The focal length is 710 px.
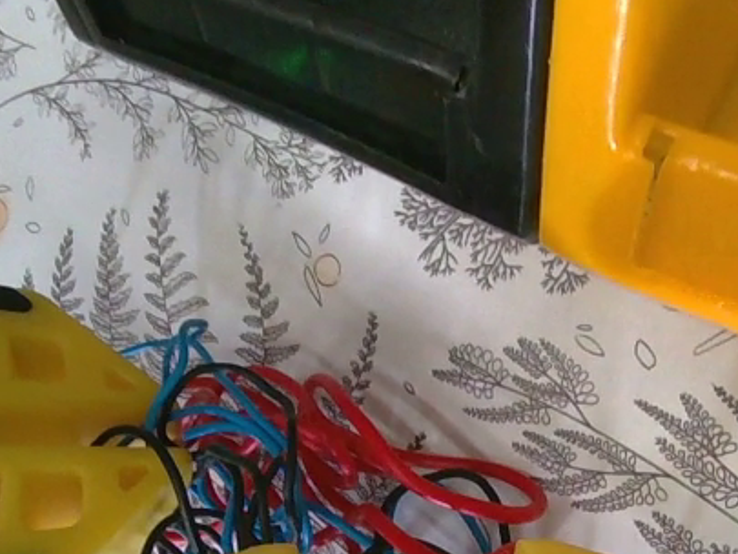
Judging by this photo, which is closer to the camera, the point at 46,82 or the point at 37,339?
the point at 37,339

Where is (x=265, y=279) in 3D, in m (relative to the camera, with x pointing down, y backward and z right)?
(0.001, -0.173, -0.025)

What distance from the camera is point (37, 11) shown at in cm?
22.4

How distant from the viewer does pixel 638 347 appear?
130 millimetres

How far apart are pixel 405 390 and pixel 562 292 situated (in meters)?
0.040

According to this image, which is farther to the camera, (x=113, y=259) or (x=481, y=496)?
(x=113, y=259)

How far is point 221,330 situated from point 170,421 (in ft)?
0.132

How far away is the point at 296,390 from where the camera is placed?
156 mm

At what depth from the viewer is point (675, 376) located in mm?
126

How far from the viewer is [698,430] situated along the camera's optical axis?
124 millimetres

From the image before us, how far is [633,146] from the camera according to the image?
0.086 metres

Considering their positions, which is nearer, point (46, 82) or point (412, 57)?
point (412, 57)

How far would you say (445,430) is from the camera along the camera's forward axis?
0.147 m

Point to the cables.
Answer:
(359,489)

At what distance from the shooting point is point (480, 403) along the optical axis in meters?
0.144

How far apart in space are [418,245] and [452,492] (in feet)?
0.172

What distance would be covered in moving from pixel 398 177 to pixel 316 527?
0.079 meters

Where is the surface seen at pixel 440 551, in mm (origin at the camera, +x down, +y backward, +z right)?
(52, -132, 14)
